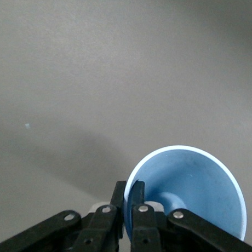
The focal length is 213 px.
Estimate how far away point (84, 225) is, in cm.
11.3
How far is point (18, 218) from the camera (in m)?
0.322
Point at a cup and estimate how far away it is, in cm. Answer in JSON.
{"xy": [191, 197], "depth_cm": 20.1}
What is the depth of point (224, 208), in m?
0.158
